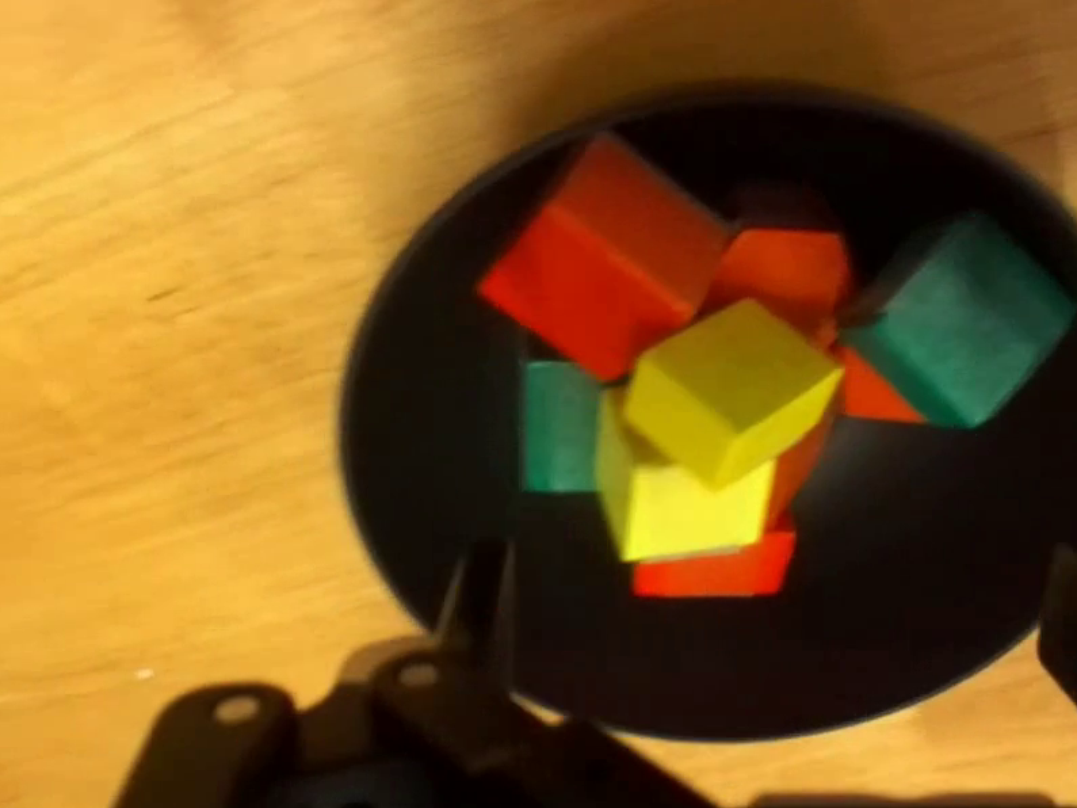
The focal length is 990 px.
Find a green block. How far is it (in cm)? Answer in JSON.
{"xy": [959, 323], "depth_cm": 20.6}
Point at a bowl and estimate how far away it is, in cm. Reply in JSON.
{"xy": [940, 510], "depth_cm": 26.2}
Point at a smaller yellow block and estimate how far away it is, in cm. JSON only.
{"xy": [676, 517], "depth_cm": 22.7}
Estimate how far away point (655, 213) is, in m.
0.203
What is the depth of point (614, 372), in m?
0.224
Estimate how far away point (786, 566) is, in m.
0.276
